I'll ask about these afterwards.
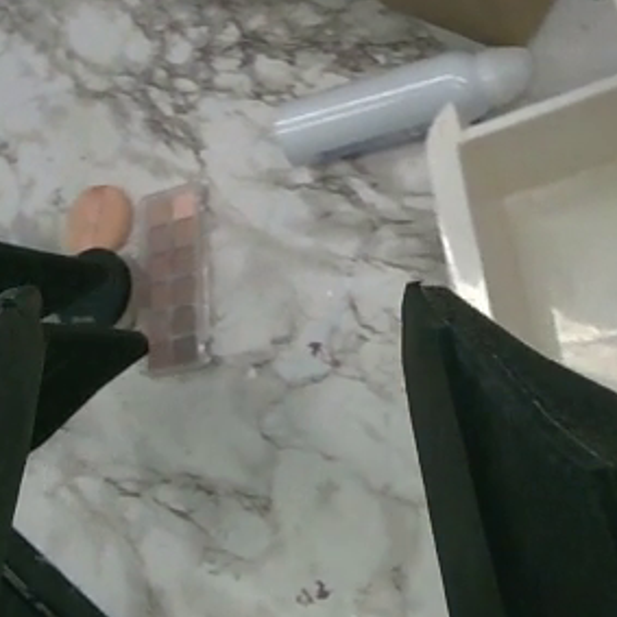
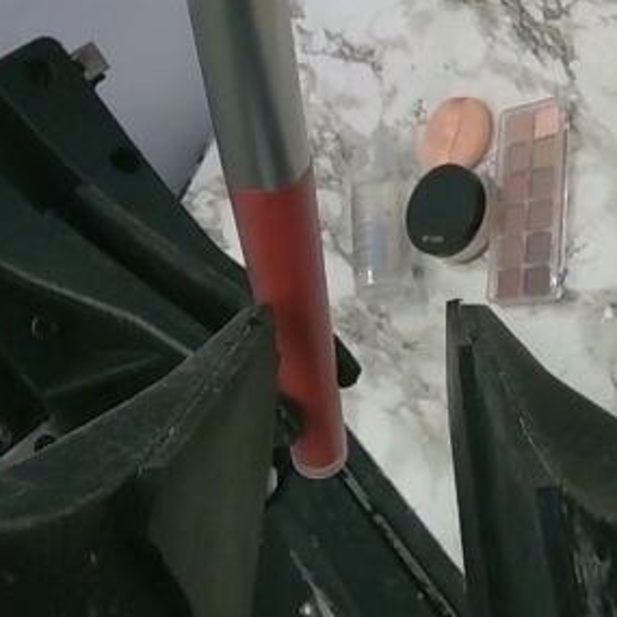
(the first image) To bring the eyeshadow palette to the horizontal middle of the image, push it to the right.
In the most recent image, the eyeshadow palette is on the right.
